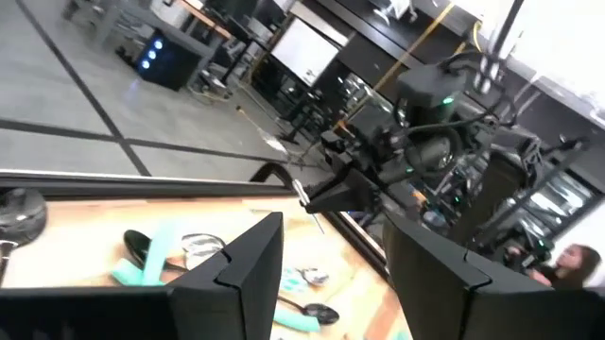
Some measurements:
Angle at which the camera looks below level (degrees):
16
